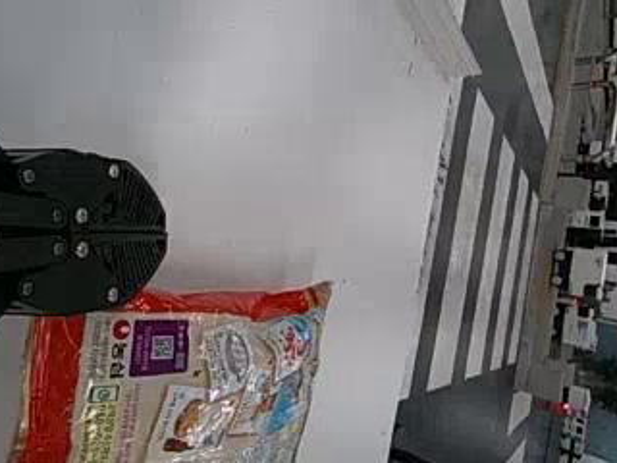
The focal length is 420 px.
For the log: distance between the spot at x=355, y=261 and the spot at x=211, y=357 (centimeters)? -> 25 cm
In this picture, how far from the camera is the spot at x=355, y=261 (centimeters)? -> 45 cm
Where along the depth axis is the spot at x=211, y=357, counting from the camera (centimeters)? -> 23 cm
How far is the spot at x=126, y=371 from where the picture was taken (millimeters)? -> 195 mm
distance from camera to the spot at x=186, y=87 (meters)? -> 0.26 m
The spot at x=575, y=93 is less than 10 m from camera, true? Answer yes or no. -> Yes
